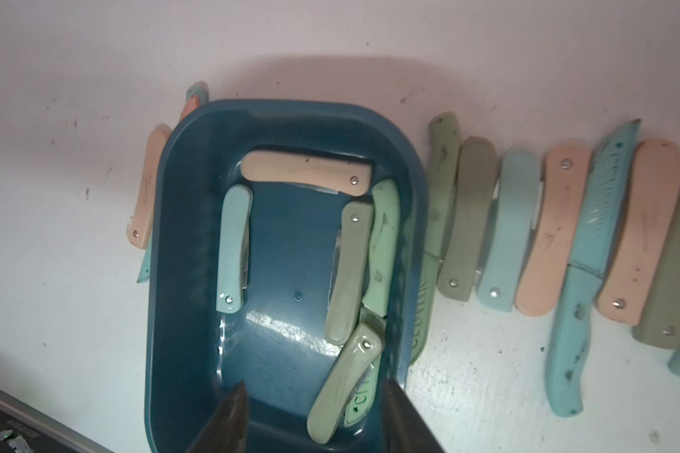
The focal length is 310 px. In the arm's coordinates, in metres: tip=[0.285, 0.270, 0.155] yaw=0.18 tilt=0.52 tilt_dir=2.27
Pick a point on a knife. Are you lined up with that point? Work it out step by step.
Knife: at (607, 182)
Going straight down, the gripper lands at: (375, 295)
Offset right in the image ~ 0.137 m
Offset up in the image ~ 0.072 m
Image right, in the arm's axes = (cos(yaw), sin(yaw)) = (cos(0.18), sin(0.18)) = (0.984, 0.179)
Image up, in the arm's axes = (-sin(yaw), cos(yaw)) = (-0.179, 0.984)
Move = offset right * image right + offset up * image up = 0.137 * (0.984, 0.179) + 0.072 * (-0.179, 0.984) = (0.122, 0.095) m
New position = tip + move = (0.285, 0.270) + (0.122, 0.095) = (0.407, 0.365) m
Distance to move = sqrt(0.122**2 + 0.095**2) = 0.155 m
Lined up (within 0.02 m)? 0.155 >= 0.02, so no
